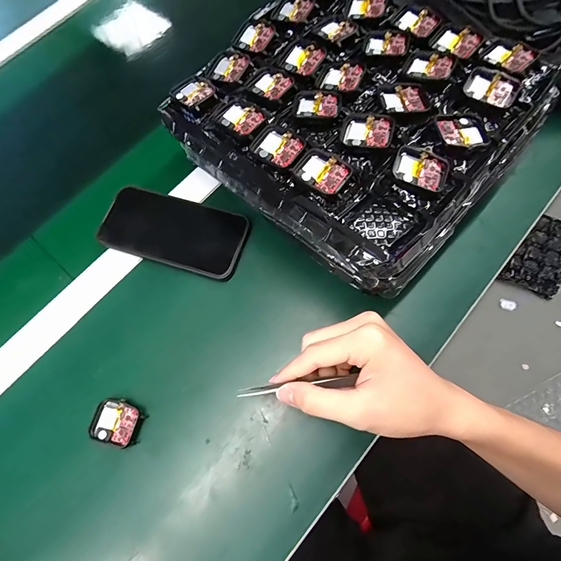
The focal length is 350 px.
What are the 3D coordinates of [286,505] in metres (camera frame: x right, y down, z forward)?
(0.005, 0.189, 0.292)

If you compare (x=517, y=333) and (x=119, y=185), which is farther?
(x=517, y=333)

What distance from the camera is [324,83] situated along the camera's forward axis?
0.334 metres

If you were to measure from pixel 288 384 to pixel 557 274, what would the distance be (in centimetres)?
107.9

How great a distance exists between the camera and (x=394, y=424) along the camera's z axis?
25.0 cm

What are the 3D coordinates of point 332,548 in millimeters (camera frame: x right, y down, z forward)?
(65, 339, 438)

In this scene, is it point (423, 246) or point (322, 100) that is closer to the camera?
point (423, 246)

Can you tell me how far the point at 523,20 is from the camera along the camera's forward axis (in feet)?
1.163

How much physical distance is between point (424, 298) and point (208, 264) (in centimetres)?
22.0

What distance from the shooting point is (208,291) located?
14.03 inches

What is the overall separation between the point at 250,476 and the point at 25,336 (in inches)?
10.85

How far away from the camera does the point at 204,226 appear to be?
1.238ft

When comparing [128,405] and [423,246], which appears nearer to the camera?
[423,246]

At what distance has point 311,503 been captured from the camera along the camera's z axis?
11.43 inches

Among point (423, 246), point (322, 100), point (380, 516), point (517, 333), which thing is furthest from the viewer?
point (517, 333)

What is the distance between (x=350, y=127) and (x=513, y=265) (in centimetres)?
97.9

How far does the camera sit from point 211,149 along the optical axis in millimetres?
316

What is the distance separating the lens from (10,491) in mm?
318

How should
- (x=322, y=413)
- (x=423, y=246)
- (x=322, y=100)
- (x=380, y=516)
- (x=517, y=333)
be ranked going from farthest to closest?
(x=517, y=333) → (x=380, y=516) → (x=322, y=100) → (x=423, y=246) → (x=322, y=413)

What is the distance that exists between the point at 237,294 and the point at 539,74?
0.341 meters

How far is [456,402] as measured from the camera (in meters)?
0.267

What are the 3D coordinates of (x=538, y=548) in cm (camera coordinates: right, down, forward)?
(28.4, 29.5, 38.2)

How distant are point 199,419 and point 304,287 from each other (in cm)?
16.0
